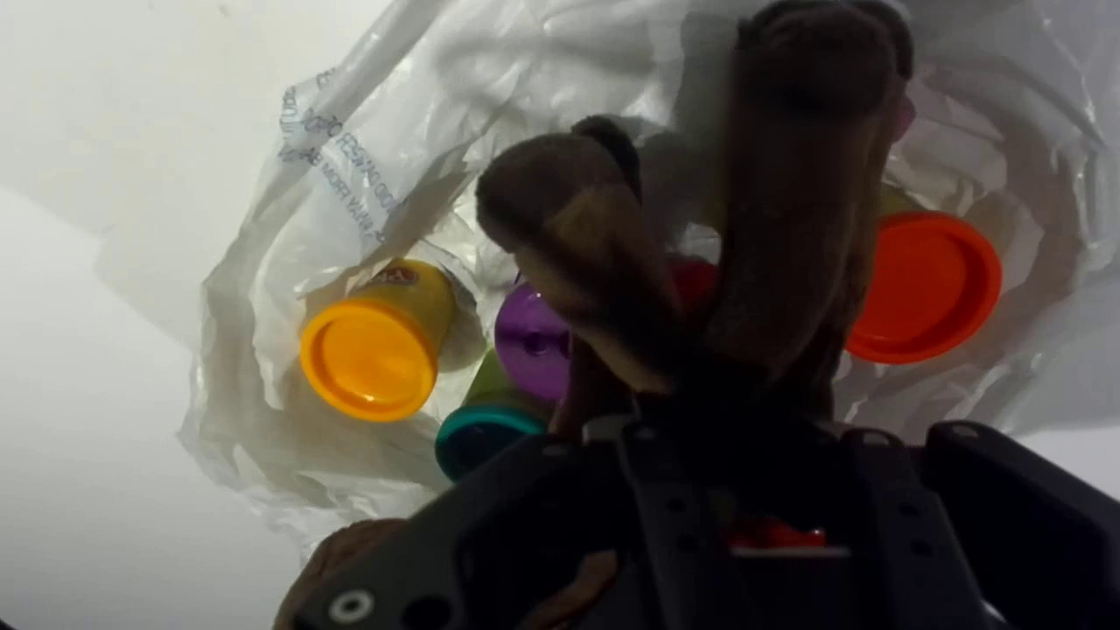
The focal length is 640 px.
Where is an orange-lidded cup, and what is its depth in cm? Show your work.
Position in the image: (371, 344)
Edges: (313, 318), (438, 353)
Span in pixels = √((438 - 313)² + (353 - 318)²) = 130 px
Physical span ≈ 4.6 cm
Distance from the camera = focal length × physical span / span in pixels = 640 × 4.6 / 130 = 22.6 cm
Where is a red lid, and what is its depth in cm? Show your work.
Position in the image: (939, 272)
Edges: (911, 362), (951, 216)
Span in pixels = √((951 - 911)² + (362 - 216)²) = 151 px
Physical span ≈ 5.0 cm
Distance from the camera = focal length × physical span / span in pixels = 640 × 5.0 / 151 = 21.2 cm
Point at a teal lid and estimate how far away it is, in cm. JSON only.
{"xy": [484, 427], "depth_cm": 24.4}
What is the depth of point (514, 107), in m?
0.20
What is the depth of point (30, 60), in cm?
25.0
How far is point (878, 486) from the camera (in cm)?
10.4
